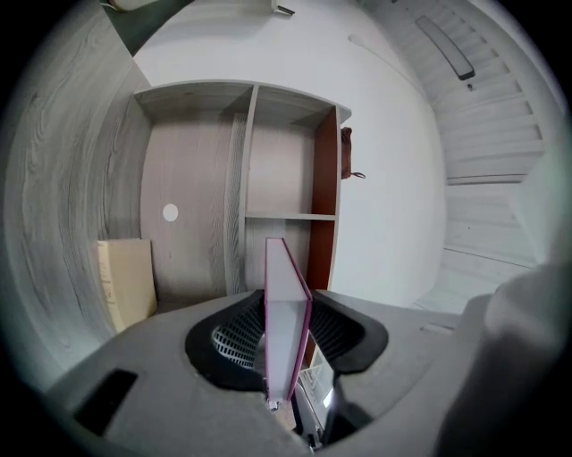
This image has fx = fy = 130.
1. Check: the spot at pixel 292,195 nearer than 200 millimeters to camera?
No
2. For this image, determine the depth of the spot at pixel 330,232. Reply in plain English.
Maybe 333 millimeters.
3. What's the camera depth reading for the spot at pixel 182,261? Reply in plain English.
342 millimeters from the camera.
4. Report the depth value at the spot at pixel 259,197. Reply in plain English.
It's roughly 392 millimeters from the lens.
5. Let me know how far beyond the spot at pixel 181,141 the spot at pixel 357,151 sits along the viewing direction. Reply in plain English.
The spot at pixel 357,151 is farther by 158 millimeters.
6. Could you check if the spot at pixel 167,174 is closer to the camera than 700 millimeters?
Yes
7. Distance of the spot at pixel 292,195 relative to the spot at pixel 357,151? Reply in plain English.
My estimate is 338 millimeters.
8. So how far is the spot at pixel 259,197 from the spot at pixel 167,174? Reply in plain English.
Around 290 millimeters.
